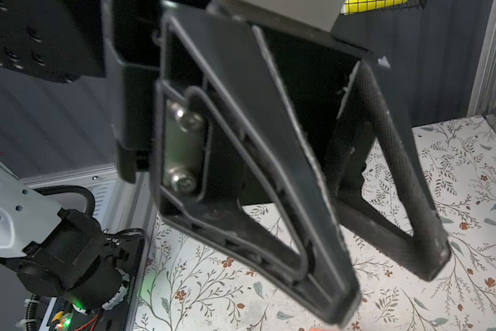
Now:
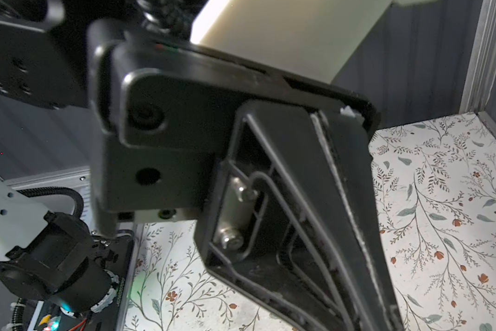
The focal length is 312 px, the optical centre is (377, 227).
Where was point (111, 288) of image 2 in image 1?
[122, 286]
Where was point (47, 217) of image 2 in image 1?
[61, 213]
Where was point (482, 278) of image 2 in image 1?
[489, 282]
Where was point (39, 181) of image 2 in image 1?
[53, 180]
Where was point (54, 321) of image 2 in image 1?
[67, 318]
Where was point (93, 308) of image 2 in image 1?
[104, 306]
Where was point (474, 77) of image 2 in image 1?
[482, 80]
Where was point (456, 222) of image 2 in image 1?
[463, 226]
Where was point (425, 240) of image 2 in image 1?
hidden
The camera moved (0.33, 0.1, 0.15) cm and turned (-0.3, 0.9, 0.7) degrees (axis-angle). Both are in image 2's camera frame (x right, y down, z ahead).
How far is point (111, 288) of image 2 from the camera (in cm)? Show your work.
Match in image 1: (122, 286)
Lens distortion: small
Corrected for the turn = (122, 286) rotated by (0.3, -0.9, -0.7) degrees = (115, 288)
Disparity in x = 115 - 111 = 4 px, too small to triangulate
Estimated depth: about 45.2 cm
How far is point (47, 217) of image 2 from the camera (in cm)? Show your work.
Match in image 1: (61, 213)
Lens distortion: small
Corrected for the turn = (61, 213) rotated by (0.3, -0.9, -0.7) degrees = (51, 215)
Disparity in x = 51 - 47 = 4 px, too small to triangulate
Estimated depth: about 35.8 cm
